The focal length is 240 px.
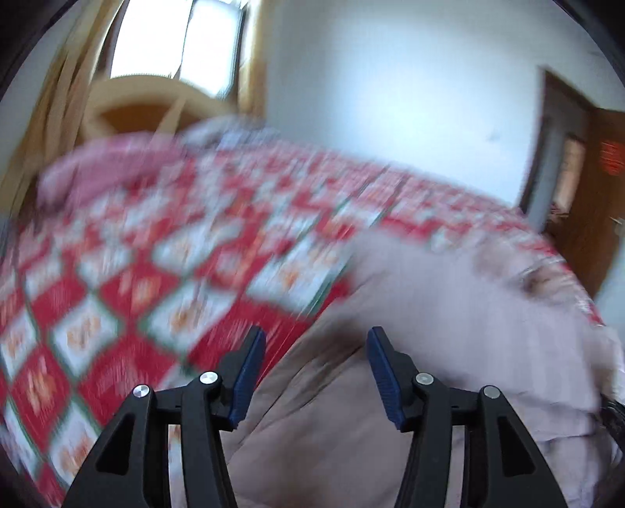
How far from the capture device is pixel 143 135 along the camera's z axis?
85.4 cm

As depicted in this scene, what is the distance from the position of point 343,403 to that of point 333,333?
0.053 meters

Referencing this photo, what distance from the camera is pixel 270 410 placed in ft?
0.401

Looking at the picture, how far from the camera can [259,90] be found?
1.385 m

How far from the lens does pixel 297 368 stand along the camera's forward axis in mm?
149

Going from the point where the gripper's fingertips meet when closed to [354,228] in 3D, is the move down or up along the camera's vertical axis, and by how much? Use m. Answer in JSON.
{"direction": "up", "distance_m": 0.099}

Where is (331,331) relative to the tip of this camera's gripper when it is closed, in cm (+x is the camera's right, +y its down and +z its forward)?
(1.2, 1.1, 3.8)

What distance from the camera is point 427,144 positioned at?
162.3cm

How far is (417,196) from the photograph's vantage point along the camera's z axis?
654 mm

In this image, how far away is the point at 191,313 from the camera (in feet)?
0.656

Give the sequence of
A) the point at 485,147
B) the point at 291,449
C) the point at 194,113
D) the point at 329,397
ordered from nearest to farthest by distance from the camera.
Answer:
1. the point at 291,449
2. the point at 329,397
3. the point at 194,113
4. the point at 485,147

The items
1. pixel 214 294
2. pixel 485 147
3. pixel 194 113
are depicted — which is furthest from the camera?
pixel 485 147

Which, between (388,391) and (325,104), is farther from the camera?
(325,104)

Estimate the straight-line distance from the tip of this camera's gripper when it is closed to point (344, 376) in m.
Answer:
0.041

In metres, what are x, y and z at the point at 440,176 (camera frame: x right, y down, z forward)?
(1.039, -0.759, 1.695)

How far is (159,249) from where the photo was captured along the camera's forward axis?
280mm

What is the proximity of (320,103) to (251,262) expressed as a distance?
205.1cm

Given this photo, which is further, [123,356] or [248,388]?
[123,356]

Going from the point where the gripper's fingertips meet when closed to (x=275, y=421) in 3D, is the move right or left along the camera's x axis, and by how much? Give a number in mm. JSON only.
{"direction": "left", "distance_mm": 22}

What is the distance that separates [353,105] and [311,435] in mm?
2159

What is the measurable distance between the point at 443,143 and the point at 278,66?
64.17 inches

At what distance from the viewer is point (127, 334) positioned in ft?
0.533

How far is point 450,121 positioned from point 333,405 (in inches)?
83.31

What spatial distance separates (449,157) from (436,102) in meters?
0.480

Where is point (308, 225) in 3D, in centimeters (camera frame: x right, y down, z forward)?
(-1.1, -6.8, 38.4)

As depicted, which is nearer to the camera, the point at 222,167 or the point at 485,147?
the point at 222,167

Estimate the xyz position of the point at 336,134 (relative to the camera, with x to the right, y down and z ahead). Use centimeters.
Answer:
(18.7, -115.3, 184.7)
